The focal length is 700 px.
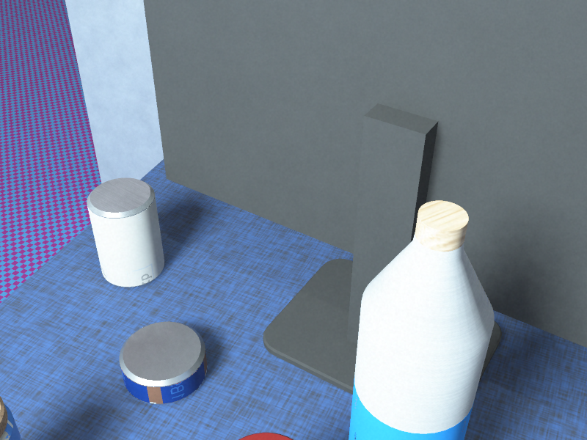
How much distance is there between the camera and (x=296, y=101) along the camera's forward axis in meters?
0.643

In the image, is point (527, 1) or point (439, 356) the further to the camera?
point (527, 1)

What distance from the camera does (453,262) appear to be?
0.425 metres

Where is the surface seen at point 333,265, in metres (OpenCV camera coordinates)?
(0.048, 0.054, 0.836)

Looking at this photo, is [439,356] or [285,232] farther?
[285,232]

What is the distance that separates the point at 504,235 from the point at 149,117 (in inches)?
70.26

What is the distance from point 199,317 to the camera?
780 mm

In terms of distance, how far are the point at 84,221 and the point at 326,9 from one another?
1.959 metres

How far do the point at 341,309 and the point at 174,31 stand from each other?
343mm

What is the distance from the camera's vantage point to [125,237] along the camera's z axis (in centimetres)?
76.7

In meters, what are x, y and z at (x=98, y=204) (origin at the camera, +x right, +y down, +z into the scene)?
(-0.212, -0.016, 0.761)

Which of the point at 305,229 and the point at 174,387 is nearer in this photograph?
the point at 174,387

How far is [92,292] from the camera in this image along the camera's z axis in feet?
2.660

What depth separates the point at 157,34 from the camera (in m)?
0.695

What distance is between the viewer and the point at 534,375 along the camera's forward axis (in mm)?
719

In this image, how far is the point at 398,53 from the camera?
56.0 centimetres

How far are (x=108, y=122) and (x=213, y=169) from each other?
1634 mm
